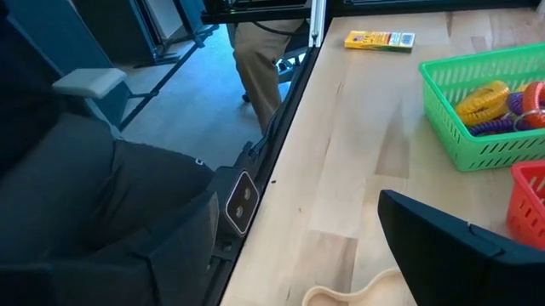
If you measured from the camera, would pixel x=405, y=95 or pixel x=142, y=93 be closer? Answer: pixel x=405, y=95
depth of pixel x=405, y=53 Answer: roughly 15.4 inches
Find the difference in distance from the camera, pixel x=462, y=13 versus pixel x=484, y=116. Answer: roughly 7.3 inches
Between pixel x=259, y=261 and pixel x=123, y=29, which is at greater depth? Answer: pixel x=123, y=29
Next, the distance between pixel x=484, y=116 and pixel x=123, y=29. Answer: roughly 108.8 inches
